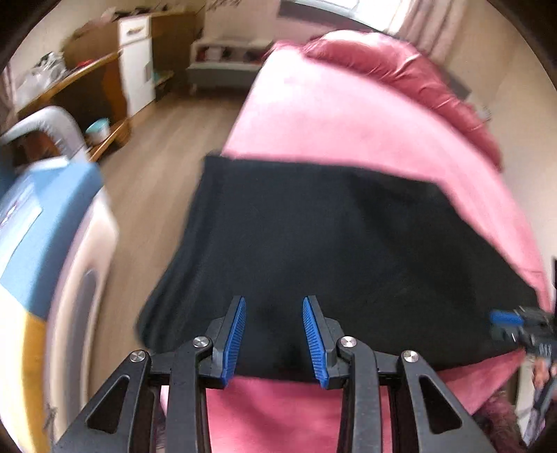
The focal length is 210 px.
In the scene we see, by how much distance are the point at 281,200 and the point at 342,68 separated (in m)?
0.888

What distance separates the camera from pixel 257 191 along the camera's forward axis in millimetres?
202

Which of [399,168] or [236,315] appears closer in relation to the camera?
[236,315]

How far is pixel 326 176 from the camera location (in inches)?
8.83

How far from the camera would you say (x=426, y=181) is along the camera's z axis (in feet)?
0.829

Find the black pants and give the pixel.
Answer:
(334,251)

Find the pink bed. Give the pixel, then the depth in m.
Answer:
[348,118], 0.349 m

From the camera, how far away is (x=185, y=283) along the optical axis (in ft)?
0.492

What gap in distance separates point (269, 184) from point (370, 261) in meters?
0.122

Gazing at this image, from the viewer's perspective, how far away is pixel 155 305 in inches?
5.36

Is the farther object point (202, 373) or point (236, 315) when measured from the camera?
point (236, 315)

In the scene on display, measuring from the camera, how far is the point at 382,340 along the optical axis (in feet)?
0.490

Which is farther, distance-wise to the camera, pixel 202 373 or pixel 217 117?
pixel 217 117

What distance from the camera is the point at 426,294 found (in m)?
0.176

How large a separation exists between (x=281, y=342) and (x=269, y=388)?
3.7 cm

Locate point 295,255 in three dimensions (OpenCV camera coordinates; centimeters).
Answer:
(1.9, 1.0, 17.8)

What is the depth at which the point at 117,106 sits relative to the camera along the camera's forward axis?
2.333 ft

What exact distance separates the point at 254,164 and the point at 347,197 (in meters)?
0.105

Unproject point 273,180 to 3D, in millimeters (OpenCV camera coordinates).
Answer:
(0, -63, 210)
